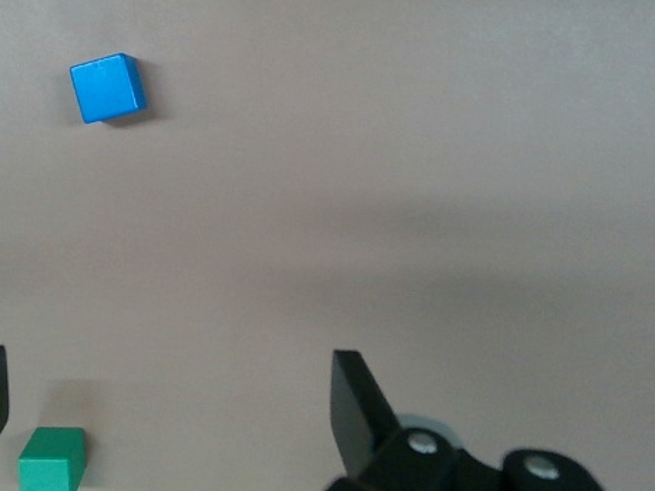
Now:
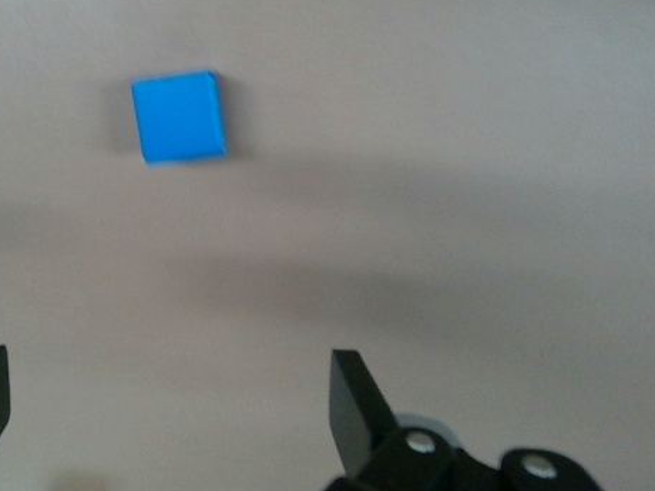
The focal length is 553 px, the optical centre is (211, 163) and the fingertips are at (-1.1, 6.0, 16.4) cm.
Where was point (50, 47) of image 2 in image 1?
[13, 53]
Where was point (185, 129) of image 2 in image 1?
[109, 94]
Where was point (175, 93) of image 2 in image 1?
[100, 69]
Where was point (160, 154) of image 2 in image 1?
[94, 115]
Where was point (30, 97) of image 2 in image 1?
[2, 90]
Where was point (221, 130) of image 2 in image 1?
[135, 92]
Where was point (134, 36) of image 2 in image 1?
[72, 37]
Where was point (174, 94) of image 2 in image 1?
[99, 70]
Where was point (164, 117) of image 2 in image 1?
[94, 87]
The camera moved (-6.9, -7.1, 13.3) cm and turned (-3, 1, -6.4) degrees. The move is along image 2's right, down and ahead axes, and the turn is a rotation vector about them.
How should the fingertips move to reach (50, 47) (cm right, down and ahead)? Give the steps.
Match in image 1: (13, 53)
Lens distortion: small
Corrected for the turn = (13, 53) rotated by (3, -1, 6.4) degrees = (15, -1)
Disparity in y = -1 - 47 = -48 px
Pixels from centre = -1 - 163 = -164 px
Depth = (focal length * move down - pixels from centre * move ahead) / disparity = (553 * (-7.1) - (-164) * 13.3) / (-48) = (-3926.3 - (-2181.2)) / (-48) = -1745.1 / (-48) = 36.4 cm
Right of the camera = (x - centre x) * depth / focal length = (50 - 211) * 36.4 / 553 = -10.6 cm
Down from the camera = (y - centre y) * depth / focal length = (47 - 163) * 36.4 / 553 = -7.6 cm
From the fingertips = (right, down, depth) - fingertips = (-10.6, -7.6, 36.4) - (-1.1, 6.0, 16.4) = (-9.5, -13.6, 20.0) cm
Would the fingertips close on that exact spot? no
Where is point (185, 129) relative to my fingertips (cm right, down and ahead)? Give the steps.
Match in image 1: (109, 94)
Lens distortion: small
Corrected for the turn = (109, 94) rotated by (3, -1, 6.4) degrees = (108, 52)
Disparity in x = 108 - 185 = -77 px
Pixels from centre = 108 - 211 = -103 px
Depth = (focal length * move right - pixels from centre * move ahead) / disparity = (553 * (-6.9) - (-103) * 13.3) / (-77) = (-3815.7 - (-1369.9)) / (-77) = -2445.8 / (-77) = 31.8 cm
Right of the camera = (x - centre x) * depth / focal length = (185 - 211) * 31.8 / 553 = -1.5 cm
Down from the camera = (y - centre y) * depth / focal length = (129 - 163) * 31.8 / 553 = -2.0 cm
From the fingertips = (right, down, depth) - fingertips = (-1.5, -2.0, 31.8) - (-1.1, 6.0, 16.4) = (-0.4, -8.0, 15.4) cm
Would the fingertips close on that exact spot? no
